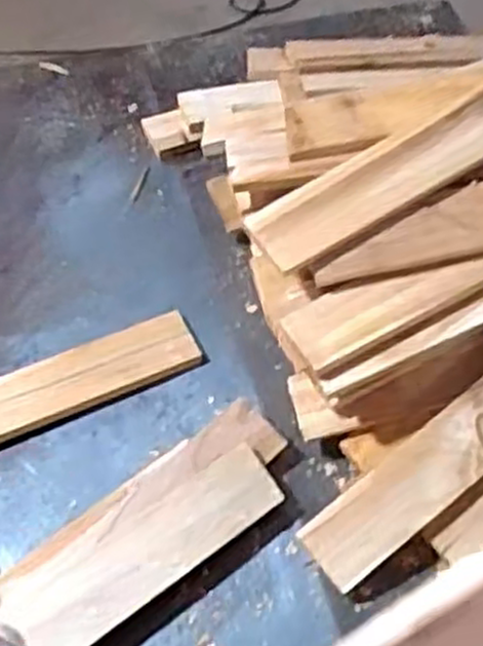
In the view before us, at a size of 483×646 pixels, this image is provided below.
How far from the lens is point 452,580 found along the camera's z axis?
17.82 inches

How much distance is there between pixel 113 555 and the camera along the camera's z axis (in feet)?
2.259

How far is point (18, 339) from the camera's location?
882 millimetres

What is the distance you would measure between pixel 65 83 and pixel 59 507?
0.628m

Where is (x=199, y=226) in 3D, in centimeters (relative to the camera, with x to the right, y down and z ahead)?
(-5.1, -11.5, 98.1)

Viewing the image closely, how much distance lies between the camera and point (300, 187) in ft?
2.510

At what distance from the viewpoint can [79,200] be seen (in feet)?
3.415

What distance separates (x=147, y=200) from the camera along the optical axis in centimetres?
102.6

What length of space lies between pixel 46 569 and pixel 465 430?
0.401m

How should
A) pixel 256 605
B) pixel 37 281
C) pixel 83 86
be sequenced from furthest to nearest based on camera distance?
pixel 83 86
pixel 37 281
pixel 256 605

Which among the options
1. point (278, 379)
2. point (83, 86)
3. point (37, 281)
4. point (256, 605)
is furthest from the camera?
point (83, 86)

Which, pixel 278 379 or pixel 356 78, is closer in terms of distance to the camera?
pixel 278 379

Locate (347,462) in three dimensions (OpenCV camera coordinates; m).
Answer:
(0.105, 0.139, 0.780)

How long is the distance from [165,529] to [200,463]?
75 mm

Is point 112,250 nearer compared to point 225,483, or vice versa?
point 225,483

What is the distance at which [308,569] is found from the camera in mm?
714

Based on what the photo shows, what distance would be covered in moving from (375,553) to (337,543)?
0.035m

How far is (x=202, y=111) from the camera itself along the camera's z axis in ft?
3.457

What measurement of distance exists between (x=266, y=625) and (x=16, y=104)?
789 mm

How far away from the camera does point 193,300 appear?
2.968 feet

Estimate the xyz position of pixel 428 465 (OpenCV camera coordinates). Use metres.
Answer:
(0.172, 0.132, 0.721)

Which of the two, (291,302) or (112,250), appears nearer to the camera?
(291,302)

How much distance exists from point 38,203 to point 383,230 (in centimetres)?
46.1
